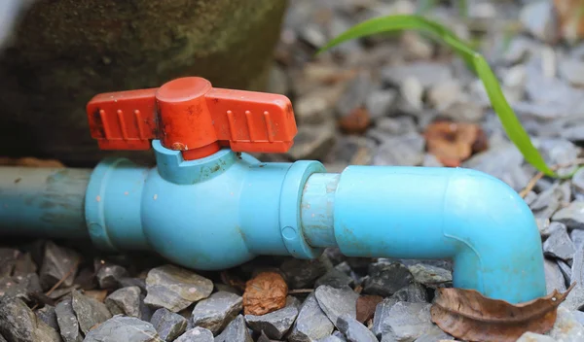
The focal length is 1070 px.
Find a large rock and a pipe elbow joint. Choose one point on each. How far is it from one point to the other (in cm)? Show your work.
Large rock: at (175, 288), depth ≈ 37.5 cm
Pipe elbow joint: at (492, 237), depth ≈ 33.8 cm
Gap in the image plane ≈ 10.7 cm
Depth gap = 37.5 − 33.8 = 3.7 cm
Straight-line distance = √(gap in the image plane² + depth gap²) = √(10.7² + 3.7²) = 11.3 cm
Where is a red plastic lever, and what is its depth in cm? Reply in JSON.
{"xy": [192, 119], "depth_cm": 36.3}
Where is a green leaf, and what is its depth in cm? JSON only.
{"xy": [470, 61], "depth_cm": 44.1}
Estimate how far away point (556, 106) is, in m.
0.490
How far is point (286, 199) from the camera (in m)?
0.358
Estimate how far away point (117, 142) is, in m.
0.385
